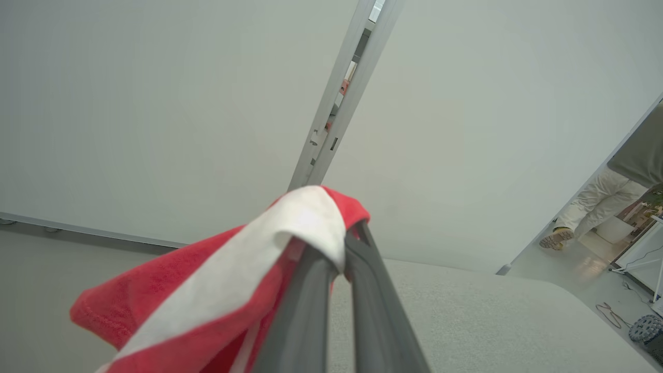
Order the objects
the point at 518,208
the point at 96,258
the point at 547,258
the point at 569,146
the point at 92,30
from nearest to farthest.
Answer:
the point at 92,30, the point at 96,258, the point at 569,146, the point at 518,208, the point at 547,258

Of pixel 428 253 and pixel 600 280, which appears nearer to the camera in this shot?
pixel 428 253

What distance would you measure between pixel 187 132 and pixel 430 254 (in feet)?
2.864

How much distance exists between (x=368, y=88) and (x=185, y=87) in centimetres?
39.1

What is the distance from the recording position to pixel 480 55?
597 mm

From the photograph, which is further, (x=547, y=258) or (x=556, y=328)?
(x=547, y=258)

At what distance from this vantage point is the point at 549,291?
66.7 cm

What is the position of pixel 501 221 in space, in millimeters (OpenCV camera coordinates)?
(631, 131, 931)

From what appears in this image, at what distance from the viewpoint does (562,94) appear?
69.4 centimetres

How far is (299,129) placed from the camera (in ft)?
1.996

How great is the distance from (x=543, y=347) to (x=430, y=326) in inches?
10.50

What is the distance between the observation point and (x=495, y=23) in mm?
563

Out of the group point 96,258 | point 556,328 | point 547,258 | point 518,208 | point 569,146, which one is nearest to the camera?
point 556,328

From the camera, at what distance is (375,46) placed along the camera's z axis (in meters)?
0.544

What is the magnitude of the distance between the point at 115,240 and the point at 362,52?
80.8 cm

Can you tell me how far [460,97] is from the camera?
2.109ft

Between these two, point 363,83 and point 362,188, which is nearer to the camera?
point 363,83

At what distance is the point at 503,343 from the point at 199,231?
2.382 feet

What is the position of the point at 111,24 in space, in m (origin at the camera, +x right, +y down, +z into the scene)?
(-0.394, -0.291, 0.432)

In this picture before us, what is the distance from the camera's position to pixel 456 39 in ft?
1.863

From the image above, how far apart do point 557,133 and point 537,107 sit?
147 mm

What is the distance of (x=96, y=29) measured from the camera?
0.430 m

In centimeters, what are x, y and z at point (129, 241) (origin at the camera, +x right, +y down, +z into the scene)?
(-56.6, 15.4, 69.8)
